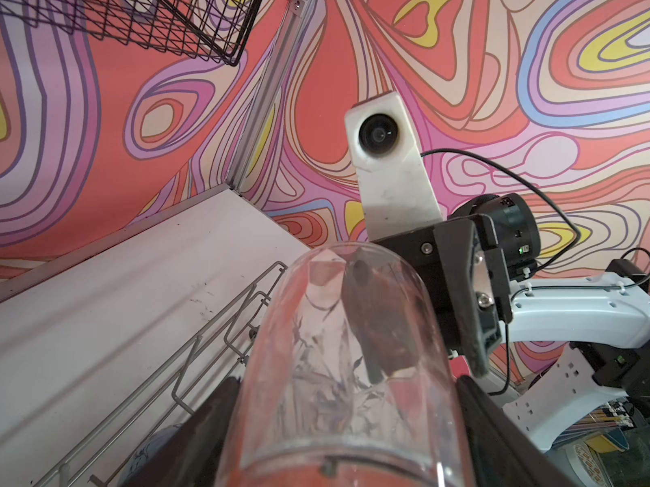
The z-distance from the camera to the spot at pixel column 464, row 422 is 8 centimeters.
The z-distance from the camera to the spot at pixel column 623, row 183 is 50 centimeters.
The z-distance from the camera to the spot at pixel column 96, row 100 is 36 centimeters.
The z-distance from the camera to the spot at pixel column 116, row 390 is 36 centimeters.
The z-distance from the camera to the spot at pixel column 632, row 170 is 48 centimeters.
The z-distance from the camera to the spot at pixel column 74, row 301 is 40 centimeters.
